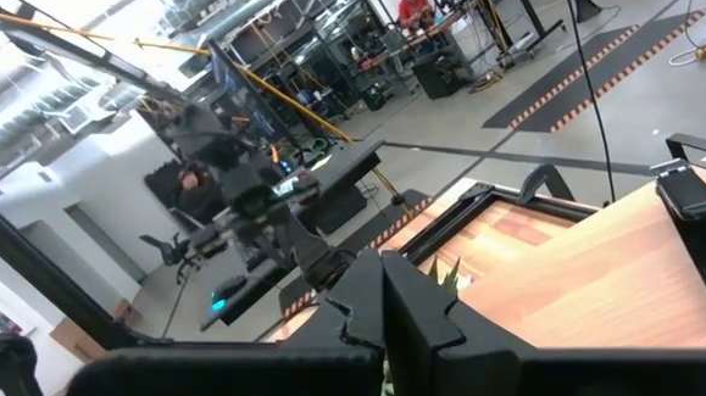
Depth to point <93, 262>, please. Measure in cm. Point <93, 262> sits about 514.2 cm away.
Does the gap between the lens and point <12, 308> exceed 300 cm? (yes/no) yes
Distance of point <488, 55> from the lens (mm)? It's about 5300 mm away.
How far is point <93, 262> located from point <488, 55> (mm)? Straight line: 5918 mm.
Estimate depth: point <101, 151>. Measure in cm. 519.2 cm from the camera.
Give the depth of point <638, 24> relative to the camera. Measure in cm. Around 367.9 cm.
